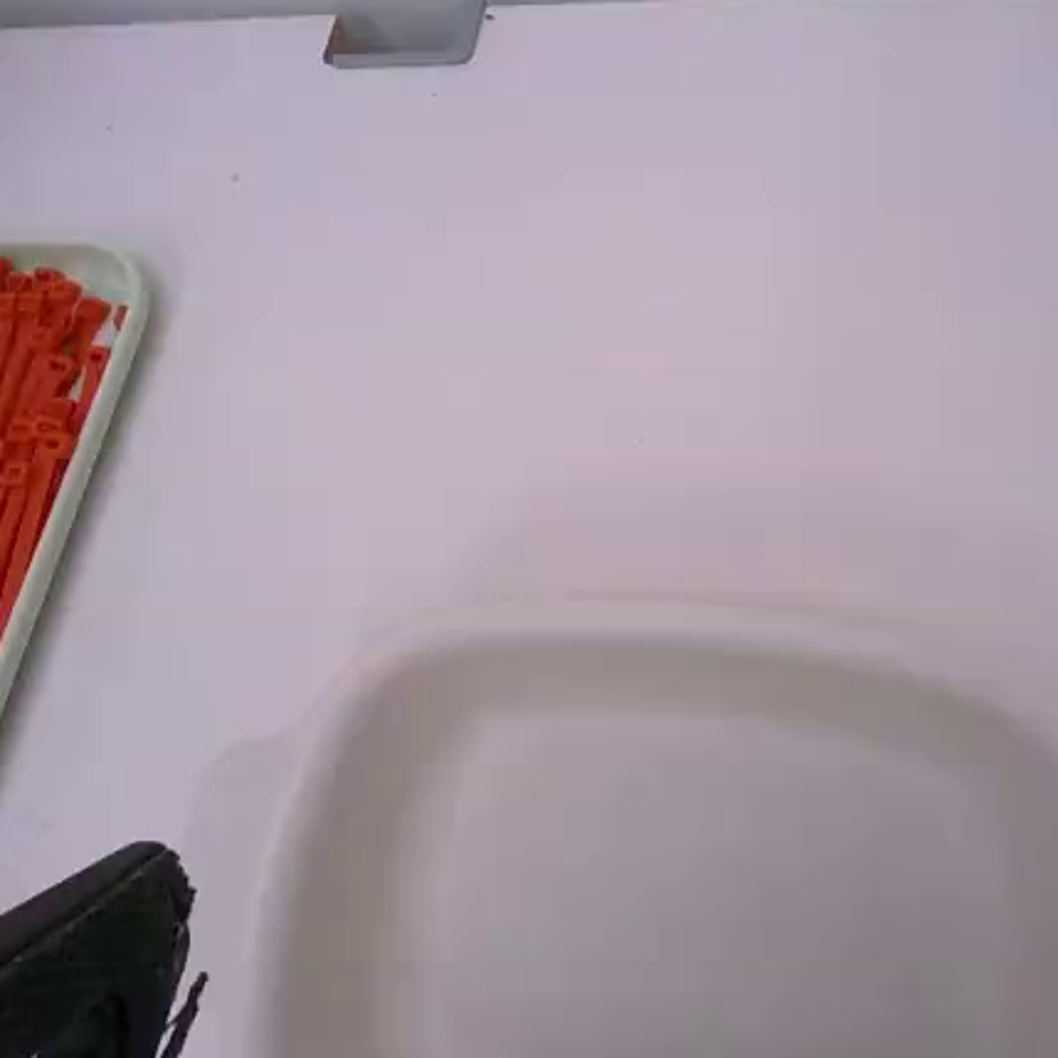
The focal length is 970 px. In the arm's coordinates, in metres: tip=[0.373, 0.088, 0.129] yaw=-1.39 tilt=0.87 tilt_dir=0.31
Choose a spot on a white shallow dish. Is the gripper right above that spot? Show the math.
White shallow dish: pixel (844, 928)
Spot straight below the gripper: (754, 932)
Offset right in the image ≈ 0.022 m
Offset up in the image ≈ 0.000 m
Image right, in the arm's axes = (cos(yaw), sin(yaw)) = (cos(-1.39), sin(-1.39)) = (0.180, -0.984)
Image up, in the arm's axes = (-sin(yaw), cos(yaw)) = (0.984, 0.180)
Move = offset right * image right + offset up * image up = 0.022 * (0.180, -0.984) + 0.000 * (0.984, 0.180) = (0.004, -0.022) m
New position = tip + move = (0.373, 0.088) + (0.004, -0.022) = (0.377, 0.066) m
Distance to move = sqrt(0.004^2 + (-0.022)^2) = 0.022 m
Lined up (within 0.02 m)? 0.022 >= 0.02, so no
